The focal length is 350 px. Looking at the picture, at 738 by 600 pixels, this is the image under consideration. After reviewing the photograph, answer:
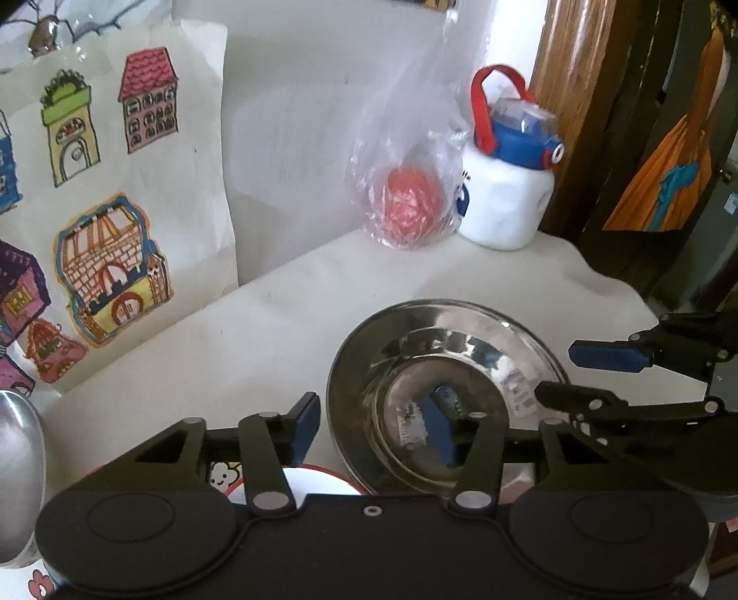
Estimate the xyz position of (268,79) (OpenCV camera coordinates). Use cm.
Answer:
(-7.1, -16.4, 18.9)

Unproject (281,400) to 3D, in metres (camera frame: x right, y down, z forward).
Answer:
(-0.060, 0.055, 0.220)

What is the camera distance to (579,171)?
1.282ft

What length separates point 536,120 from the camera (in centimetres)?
26.3

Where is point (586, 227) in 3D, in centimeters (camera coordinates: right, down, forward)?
(43.3, -18.3, 58.3)

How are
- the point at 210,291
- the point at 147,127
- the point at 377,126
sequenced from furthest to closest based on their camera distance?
1. the point at 377,126
2. the point at 210,291
3. the point at 147,127

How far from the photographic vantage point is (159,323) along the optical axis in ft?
0.775

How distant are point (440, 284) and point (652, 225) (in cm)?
81.5

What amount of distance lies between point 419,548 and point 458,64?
1.353ft

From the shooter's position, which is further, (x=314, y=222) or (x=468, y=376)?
(x=314, y=222)

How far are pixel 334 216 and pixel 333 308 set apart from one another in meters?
0.100

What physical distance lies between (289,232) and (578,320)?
287mm

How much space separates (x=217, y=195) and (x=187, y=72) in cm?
9.5

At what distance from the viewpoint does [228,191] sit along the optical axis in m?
0.228

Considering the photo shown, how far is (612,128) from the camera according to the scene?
0.403 meters

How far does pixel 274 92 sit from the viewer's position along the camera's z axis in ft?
0.654

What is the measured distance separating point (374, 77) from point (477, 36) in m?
0.173

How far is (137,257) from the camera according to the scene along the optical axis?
7.73 inches

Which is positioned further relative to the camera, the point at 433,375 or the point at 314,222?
the point at 314,222

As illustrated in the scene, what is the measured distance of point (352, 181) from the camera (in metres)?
0.304

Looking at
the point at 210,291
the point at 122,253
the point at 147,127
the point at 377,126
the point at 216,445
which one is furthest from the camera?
the point at 377,126

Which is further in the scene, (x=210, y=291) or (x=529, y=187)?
(x=529, y=187)

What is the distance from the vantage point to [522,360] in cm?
22.1
